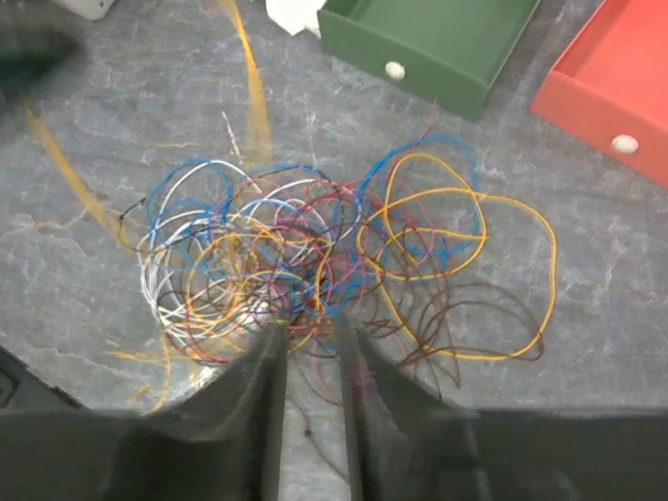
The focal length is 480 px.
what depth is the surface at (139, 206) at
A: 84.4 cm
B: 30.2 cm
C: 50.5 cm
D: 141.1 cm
C: 50.5 cm
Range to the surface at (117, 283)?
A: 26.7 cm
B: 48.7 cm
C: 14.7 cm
B: 48.7 cm
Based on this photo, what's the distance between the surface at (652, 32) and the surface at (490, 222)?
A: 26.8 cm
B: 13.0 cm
A: 26.8 cm
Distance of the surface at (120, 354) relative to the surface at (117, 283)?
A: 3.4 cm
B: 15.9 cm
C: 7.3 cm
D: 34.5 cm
C: 7.3 cm
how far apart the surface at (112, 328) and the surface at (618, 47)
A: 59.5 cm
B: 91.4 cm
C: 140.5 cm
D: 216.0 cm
A: 59.5 cm
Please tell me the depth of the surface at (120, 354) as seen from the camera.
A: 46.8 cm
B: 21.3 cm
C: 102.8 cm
A: 46.8 cm
